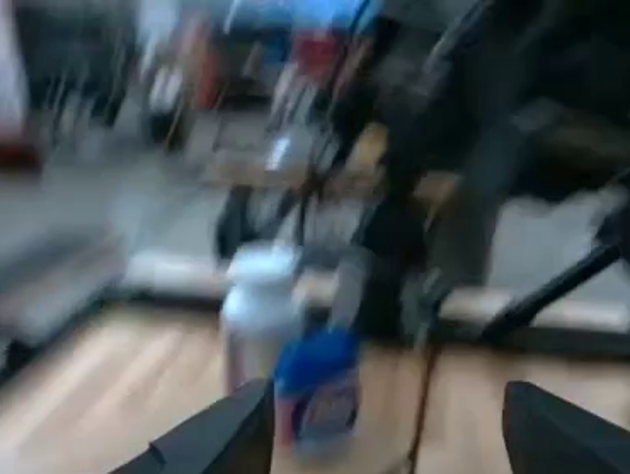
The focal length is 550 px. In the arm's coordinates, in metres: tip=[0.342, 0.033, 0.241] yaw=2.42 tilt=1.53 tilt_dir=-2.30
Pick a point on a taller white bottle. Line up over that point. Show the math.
Taller white bottle: pixel (264, 309)
Where the gripper would land: below the image
Gap right in the image ~ -0.067 m
Gap up in the image ~ 0.278 m
Image right, in the arm's axes = (cos(yaw), sin(yaw)) = (cos(2.42), sin(2.42)) = (-0.751, 0.661)
Image up, in the arm's axes = (-sin(yaw), cos(yaw)) = (-0.661, -0.751)
Move = gap right * image right + gap up * image up = -0.067 * (-0.751, 0.661) + 0.278 * (-0.661, -0.751) = (-0.133, -0.253) m
New position = tip + move = (0.342, 0.033) + (-0.133, -0.253) = (0.209, -0.220) m
Distance to move = sqrt((-0.133)**2 + (-0.253)**2) = 0.286 m
Lined up before the move (within 0.02 m)? 0.286 >= 0.02, so no
